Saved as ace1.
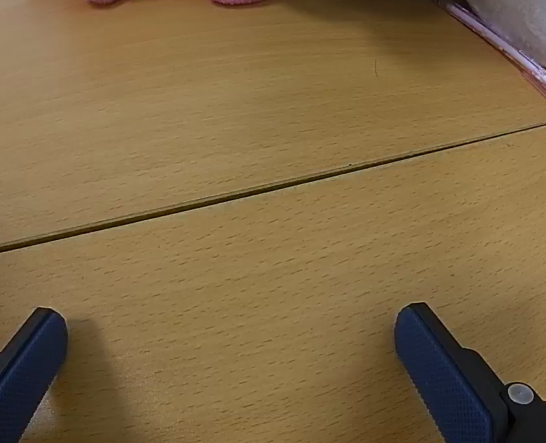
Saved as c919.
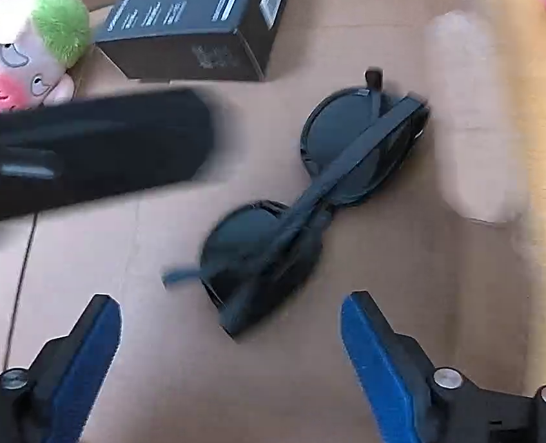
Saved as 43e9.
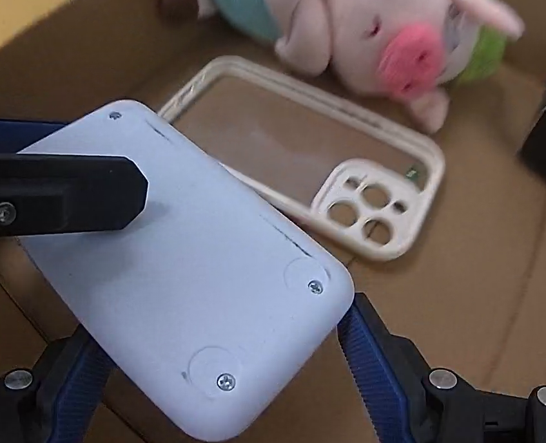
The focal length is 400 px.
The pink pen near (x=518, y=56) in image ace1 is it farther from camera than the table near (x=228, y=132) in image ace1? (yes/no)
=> yes
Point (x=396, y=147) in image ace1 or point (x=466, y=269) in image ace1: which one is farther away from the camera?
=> point (x=396, y=147) in image ace1
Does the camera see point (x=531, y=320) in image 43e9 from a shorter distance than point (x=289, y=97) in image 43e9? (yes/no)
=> yes
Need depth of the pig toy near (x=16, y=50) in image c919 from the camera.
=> Depth: 203mm.
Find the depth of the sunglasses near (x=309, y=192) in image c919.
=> 182mm from the camera.
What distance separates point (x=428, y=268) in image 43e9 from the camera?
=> Point (x=428, y=268) in image 43e9 sits about 185mm away.
